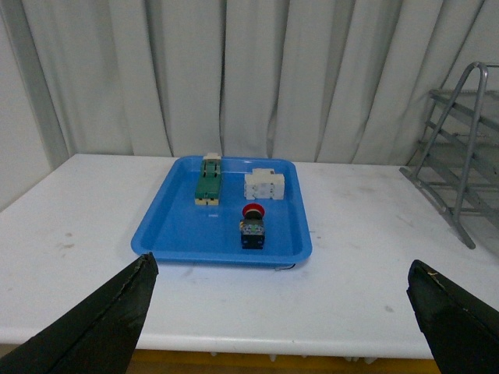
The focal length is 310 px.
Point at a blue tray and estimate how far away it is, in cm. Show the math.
Pixel: (182, 231)
Endpoints: (151, 206), (305, 214)
Size in pixels = √((305 - 151)² + (214 - 206)²) = 154 px
True size ≈ 26.2 cm
Distance from the camera = focal length × true size / size in pixels = 310 × 26.2 / 154 = 52.7 cm
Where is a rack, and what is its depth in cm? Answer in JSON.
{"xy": [475, 108], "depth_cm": 48.5}
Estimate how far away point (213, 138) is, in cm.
72.7
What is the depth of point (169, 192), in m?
0.589
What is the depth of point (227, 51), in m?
0.617
